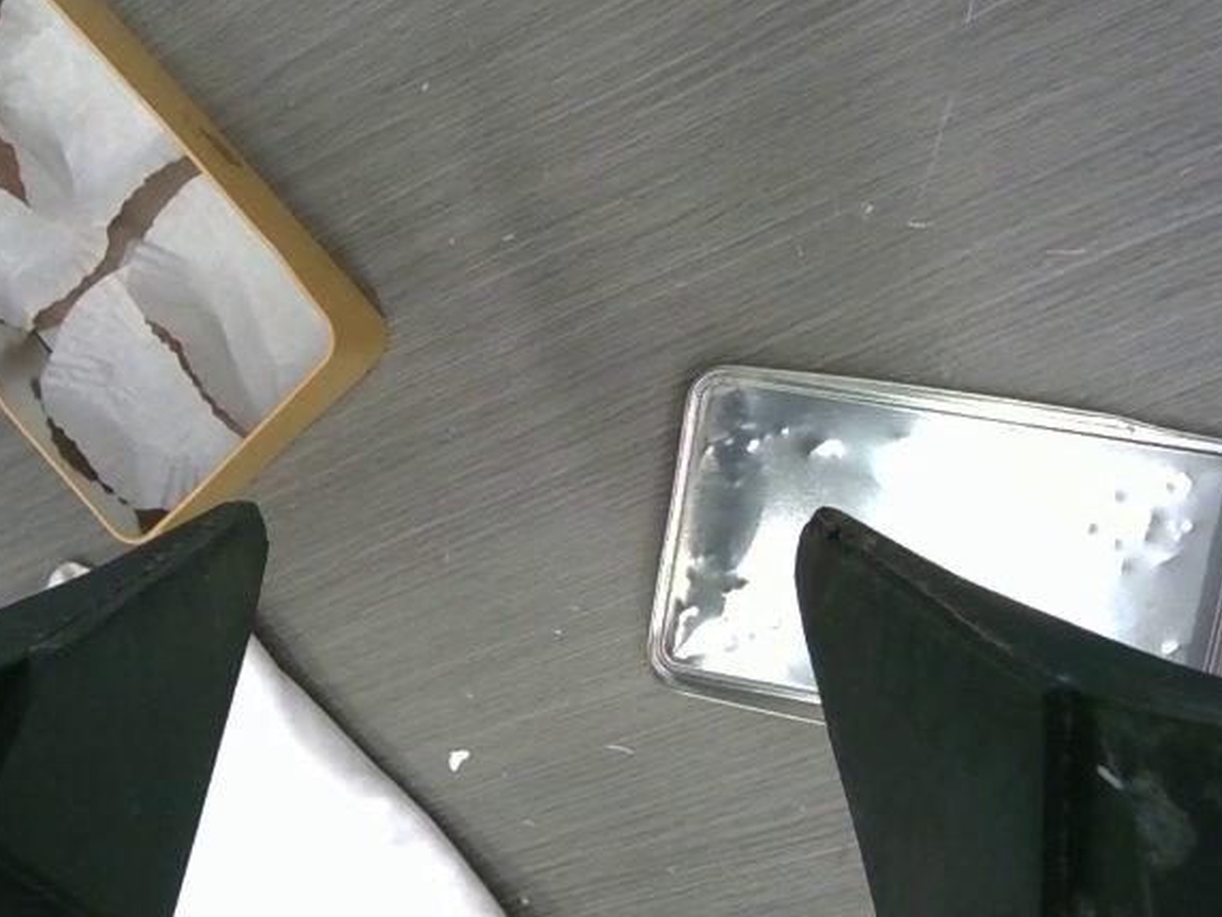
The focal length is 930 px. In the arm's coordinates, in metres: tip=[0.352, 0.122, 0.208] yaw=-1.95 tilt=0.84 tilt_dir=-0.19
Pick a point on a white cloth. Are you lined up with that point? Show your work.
White cloth: pixel (315, 843)
Going straight down, the gripper lands at: (640, 436)
Error right in the picture ≈ -0.124 m
Error up in the picture ≈ -0.160 m
Picture right, in the arm's axes = (cos(yaw), sin(yaw)) = (cos(-1.95), sin(-1.95)) = (-0.370, -0.929)
Picture up, in the arm's axes = (-sin(yaw), cos(yaw)) = (0.929, -0.370)
Move = error right * picture right + error up * picture up = -0.124 * (-0.370, -0.929) + (-0.160) * (0.929, -0.370) = (-0.103, 0.174) m
Goal = tip + move = (0.352, 0.122) + (-0.103, 0.174) = (0.249, 0.296) m
Length of the move = sqrt((-0.103)^2 + 0.174^2) = 0.202 m
Lined up (within 0.02 m)? 0.202 >= 0.02, so no
